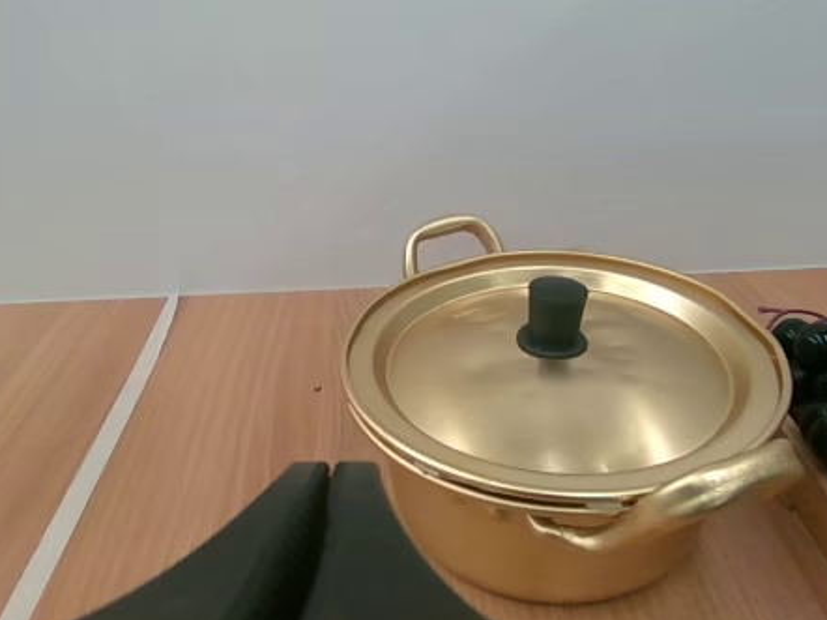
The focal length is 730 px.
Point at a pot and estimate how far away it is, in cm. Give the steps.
Location: (549, 529)
Edge pixels: (341, 368), (790, 486)
Size in the image = √((790 − 341)² + (486 − 368)²) = 464 px
Actual size ≈ 15.9 cm
Depth = focal length × actual size / size in the image = 730 × 15.9 / 464 = 25.0 cm
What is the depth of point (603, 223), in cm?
48.1
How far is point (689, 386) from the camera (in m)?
0.267
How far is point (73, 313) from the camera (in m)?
0.481
